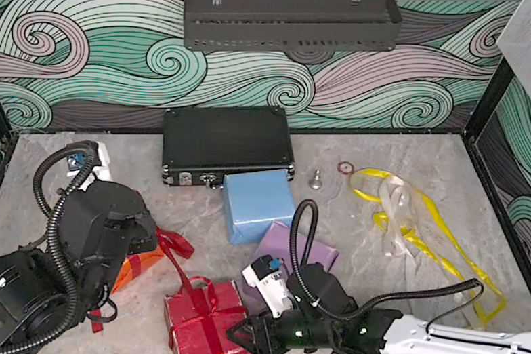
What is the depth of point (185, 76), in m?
1.163
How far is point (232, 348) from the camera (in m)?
0.805
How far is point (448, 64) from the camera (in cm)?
113.8
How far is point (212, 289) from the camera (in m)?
0.874
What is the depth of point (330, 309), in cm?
64.5
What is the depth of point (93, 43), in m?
1.095
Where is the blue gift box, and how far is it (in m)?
(258, 201), 1.009 m
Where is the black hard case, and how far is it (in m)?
(204, 145), 1.143 m
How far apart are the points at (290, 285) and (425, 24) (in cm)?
69.7
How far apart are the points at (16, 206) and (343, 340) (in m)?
0.766
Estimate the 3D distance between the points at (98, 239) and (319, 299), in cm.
32.0
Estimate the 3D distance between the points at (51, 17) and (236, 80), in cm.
42.8
